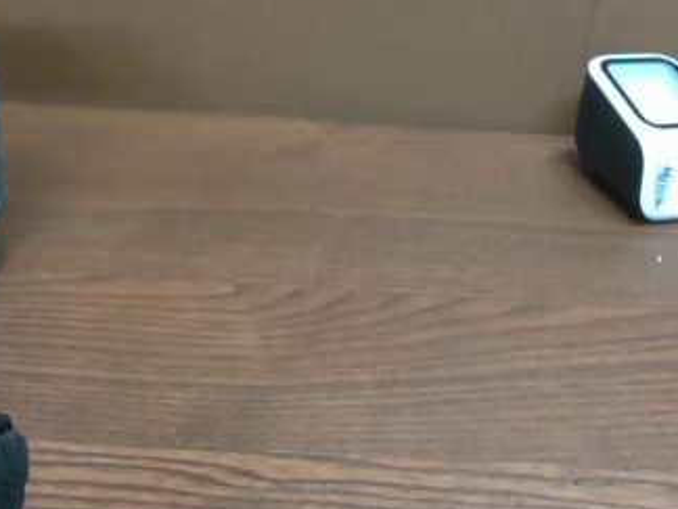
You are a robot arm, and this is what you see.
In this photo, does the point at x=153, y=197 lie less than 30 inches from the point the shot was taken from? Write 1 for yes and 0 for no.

1

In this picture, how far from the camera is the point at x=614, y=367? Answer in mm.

353 millimeters

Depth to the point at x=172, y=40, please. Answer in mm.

606 millimeters

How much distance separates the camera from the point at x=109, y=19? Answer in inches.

23.7 inches

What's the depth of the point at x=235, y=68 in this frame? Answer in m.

0.615 meters

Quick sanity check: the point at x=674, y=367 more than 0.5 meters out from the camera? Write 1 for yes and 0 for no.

0

